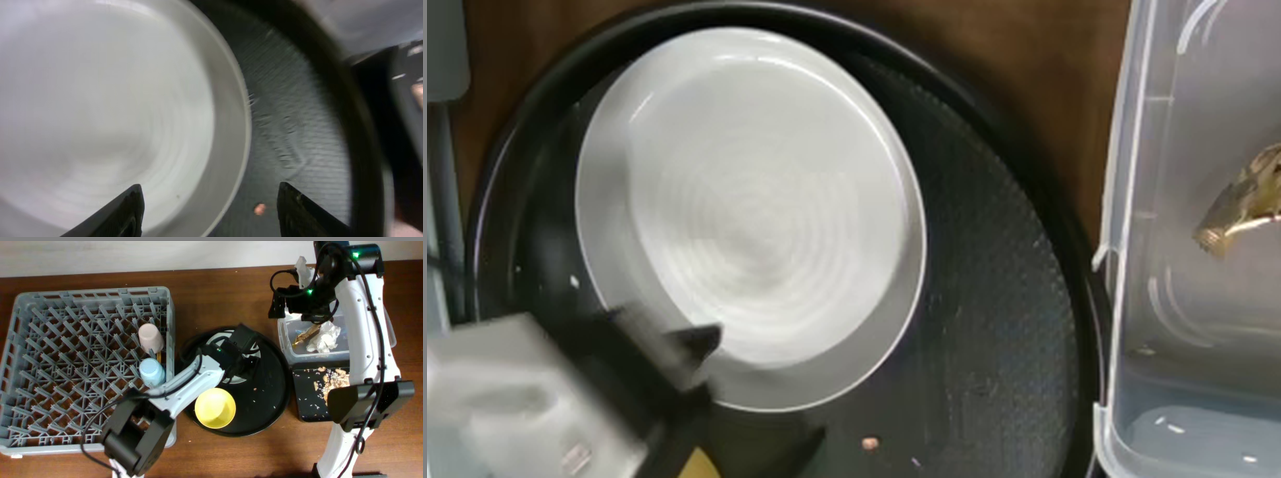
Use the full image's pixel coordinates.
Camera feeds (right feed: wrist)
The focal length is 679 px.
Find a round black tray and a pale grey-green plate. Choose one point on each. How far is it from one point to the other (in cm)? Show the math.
Round black tray: at (994, 425), depth ≈ 33.2 cm
Pale grey-green plate: at (747, 198), depth ≈ 34.3 cm
Gap in the image plane ≈ 16.7 cm
Depth gap = 34.3 - 33.2 = 1.1 cm
Distance = √(gap in the image plane² + depth gap²) = √(16.7² + 1.1²) = 16.7 cm
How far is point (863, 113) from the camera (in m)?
0.311
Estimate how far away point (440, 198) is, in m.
0.384
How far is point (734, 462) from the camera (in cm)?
38.7
